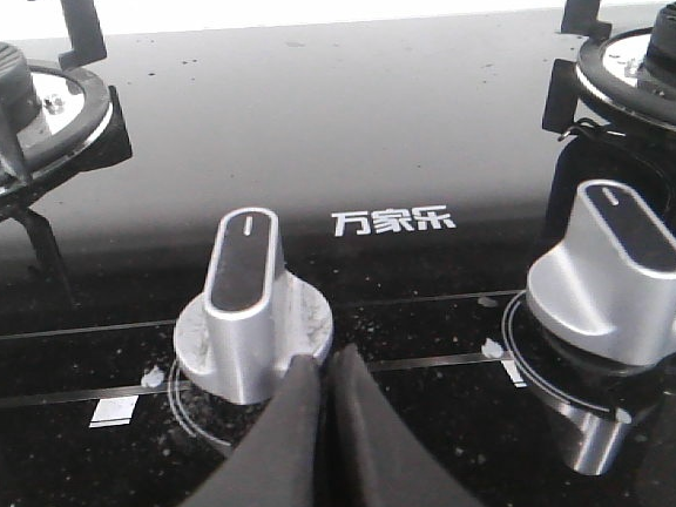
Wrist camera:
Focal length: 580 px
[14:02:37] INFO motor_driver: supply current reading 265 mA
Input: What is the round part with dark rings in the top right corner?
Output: A gas stove burner
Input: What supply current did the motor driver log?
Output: 265 mA
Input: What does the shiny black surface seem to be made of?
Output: It seems to be made of glass.
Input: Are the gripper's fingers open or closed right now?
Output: They look closed
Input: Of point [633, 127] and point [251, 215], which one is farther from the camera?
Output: Point [633, 127]
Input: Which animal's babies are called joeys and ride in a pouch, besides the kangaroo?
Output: Wallabies also carry their joeys in a pouch.
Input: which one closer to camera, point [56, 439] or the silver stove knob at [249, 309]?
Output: The silver stove knob at [249, 309]
